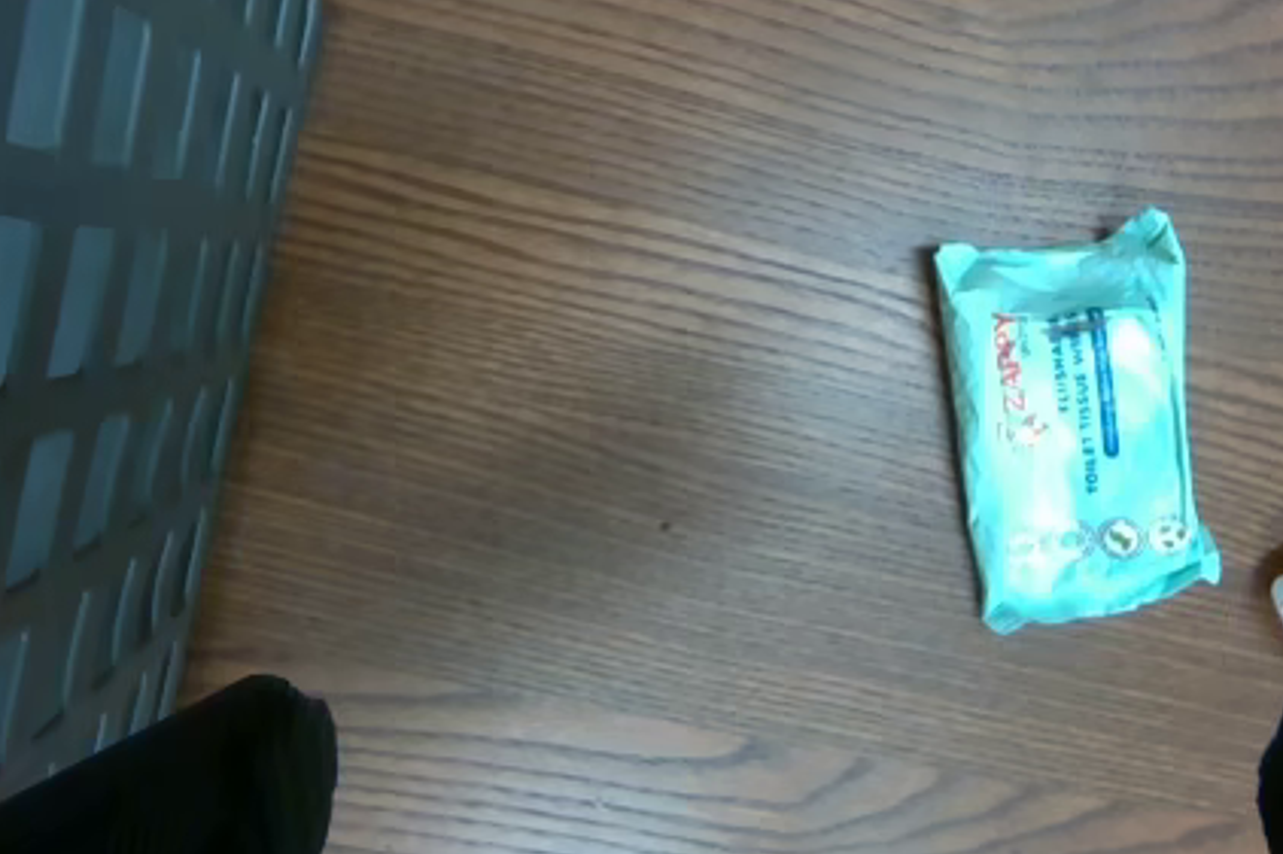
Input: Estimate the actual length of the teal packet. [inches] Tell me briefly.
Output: 4.7 inches.
